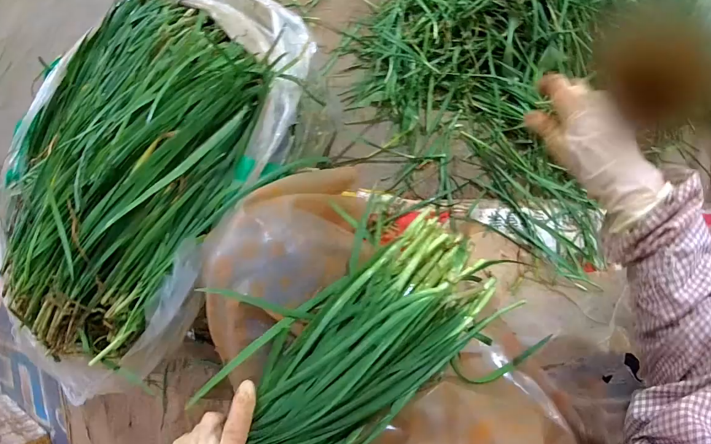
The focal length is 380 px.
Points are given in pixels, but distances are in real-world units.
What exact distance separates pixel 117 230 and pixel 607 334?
0.614m

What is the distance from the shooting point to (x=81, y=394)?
1.146ft

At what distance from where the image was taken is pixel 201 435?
26.6 centimetres

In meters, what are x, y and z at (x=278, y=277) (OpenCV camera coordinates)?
(-0.057, 0.041, 0.274)

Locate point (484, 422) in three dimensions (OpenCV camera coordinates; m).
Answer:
(0.088, 0.137, 0.220)

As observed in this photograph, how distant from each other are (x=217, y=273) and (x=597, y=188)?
30.5cm

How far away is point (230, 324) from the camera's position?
0.903 feet

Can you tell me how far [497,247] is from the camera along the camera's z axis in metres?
0.621

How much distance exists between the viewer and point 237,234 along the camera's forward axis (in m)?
0.284

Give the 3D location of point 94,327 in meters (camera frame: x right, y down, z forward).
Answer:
(-0.322, 0.124, 0.367)

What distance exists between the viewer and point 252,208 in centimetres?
29.6

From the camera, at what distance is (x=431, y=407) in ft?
0.893

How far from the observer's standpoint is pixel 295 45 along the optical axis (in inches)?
16.77

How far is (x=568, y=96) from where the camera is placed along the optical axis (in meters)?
0.278
